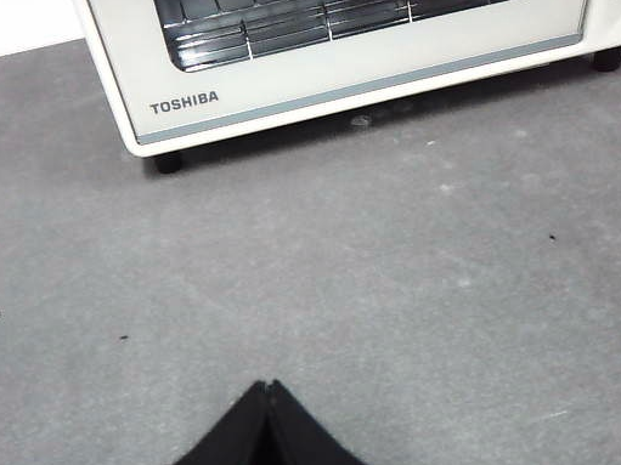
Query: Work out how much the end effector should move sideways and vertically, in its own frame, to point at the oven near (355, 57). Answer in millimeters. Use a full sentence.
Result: Aligning the claw with the oven near (355, 57) in gripper coordinates takes 54 millimeters right and 84 millimeters up.
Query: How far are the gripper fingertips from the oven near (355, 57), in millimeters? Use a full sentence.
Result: The oven near (355, 57) is located 287 millimeters from the end effector's fingertips.
